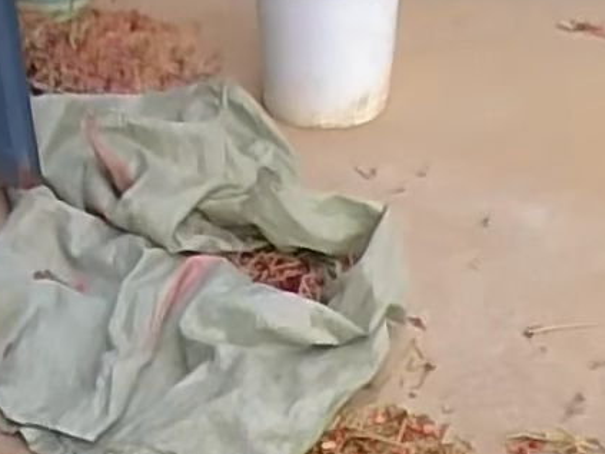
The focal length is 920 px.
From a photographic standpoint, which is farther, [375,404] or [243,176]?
[243,176]

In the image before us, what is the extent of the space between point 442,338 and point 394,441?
0.23 metres

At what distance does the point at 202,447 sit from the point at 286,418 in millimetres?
103

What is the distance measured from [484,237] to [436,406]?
0.43 meters

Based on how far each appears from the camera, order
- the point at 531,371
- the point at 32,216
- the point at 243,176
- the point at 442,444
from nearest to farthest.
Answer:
the point at 442,444
the point at 531,371
the point at 32,216
the point at 243,176

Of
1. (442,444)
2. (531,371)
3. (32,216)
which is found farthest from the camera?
(32,216)

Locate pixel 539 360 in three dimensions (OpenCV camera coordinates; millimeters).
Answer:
(325, 182, 1260)

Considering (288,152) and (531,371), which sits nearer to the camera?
(531,371)

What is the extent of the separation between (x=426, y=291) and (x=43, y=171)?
2.102 feet

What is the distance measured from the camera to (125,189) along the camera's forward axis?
1.36 meters

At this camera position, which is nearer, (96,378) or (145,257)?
(96,378)

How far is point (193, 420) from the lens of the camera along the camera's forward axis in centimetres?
105.6

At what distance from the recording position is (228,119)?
1.68 metres

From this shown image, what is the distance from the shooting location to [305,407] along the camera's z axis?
108.1 centimetres

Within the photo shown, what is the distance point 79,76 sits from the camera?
6.051 ft

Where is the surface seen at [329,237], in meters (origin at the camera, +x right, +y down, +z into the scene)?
(0.040, 0.015, 1.346)

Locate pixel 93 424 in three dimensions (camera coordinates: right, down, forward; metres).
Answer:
(-0.253, 0.239, 1.104)

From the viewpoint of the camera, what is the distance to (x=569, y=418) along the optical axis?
1178mm

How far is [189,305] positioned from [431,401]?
34.1cm

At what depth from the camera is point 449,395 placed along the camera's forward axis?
120.2 cm

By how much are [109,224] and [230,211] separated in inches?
7.26

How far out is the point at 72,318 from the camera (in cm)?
125.3

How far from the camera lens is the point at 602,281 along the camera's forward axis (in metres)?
1.39
